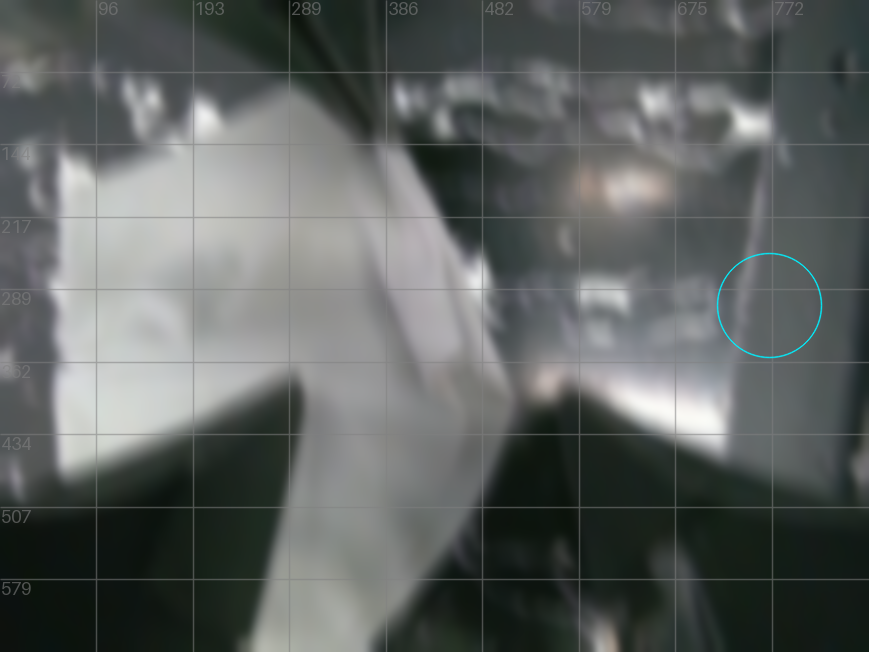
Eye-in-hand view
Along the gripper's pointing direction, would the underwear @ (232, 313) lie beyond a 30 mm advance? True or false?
true
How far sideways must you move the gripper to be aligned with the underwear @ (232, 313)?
left 71 mm
